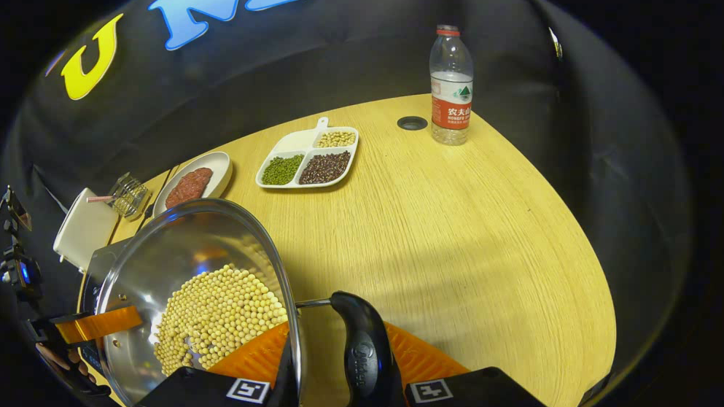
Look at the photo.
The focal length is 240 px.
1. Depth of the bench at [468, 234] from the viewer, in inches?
9.2
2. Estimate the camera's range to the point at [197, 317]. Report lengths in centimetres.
16.2
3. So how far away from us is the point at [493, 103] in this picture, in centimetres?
49.1
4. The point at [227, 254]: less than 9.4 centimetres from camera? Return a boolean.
false
